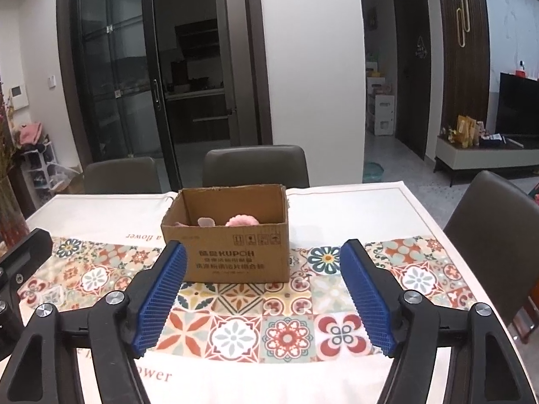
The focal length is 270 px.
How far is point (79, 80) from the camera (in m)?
1.638
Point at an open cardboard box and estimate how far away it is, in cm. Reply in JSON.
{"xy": [233, 262], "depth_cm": 47.8}
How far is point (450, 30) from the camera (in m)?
1.816
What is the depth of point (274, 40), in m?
1.411
